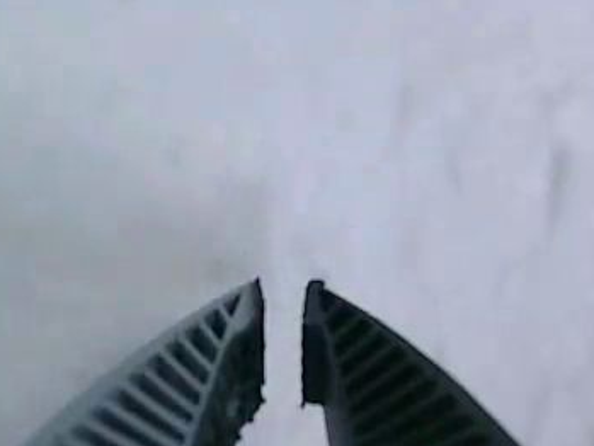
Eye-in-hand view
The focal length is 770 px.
Check which of point [133, 429] and point [57, 235] is farther from the camera.
(A) point [133, 429]
(B) point [57, 235]

(B) point [57, 235]

Using depth, how far is point [57, 235] from point [416, 172]?
(A) 17 millimeters
(B) 67 millimeters
(C) 34 millimeters

(B) 67 millimeters

Given 80 millimeters, is point [504, 256] nearer the camera than that?
(A) No
(B) Yes

(A) No

